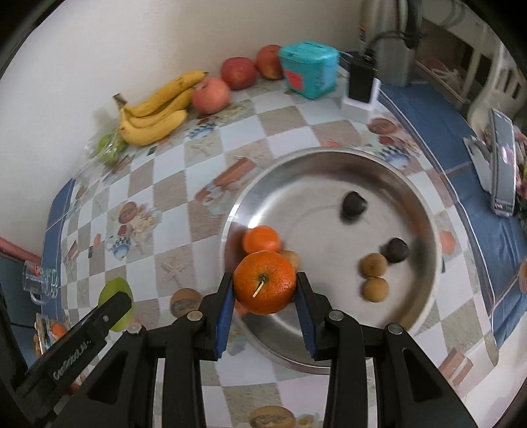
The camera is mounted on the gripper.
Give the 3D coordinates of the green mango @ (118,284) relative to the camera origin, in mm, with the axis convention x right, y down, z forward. [-137, 55, 151]
